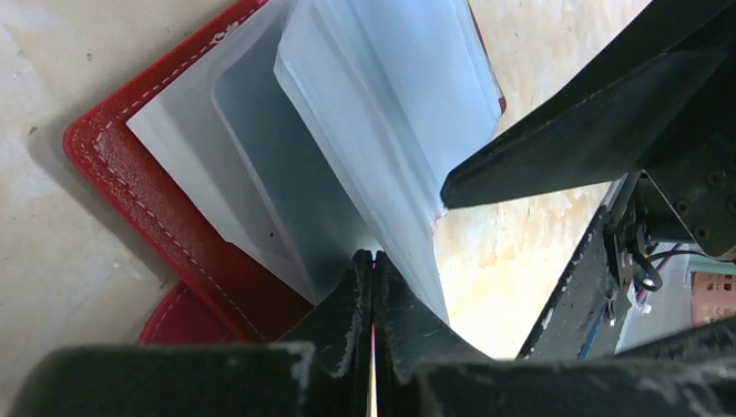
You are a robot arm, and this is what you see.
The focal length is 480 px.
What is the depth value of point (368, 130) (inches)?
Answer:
5.3 in.
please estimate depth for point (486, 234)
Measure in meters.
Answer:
0.230 m.
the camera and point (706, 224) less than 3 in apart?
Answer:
No.
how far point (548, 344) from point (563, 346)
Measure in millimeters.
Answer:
27 mm.
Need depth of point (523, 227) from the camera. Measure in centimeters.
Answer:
26.4 cm.
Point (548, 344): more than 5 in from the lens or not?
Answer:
Yes.
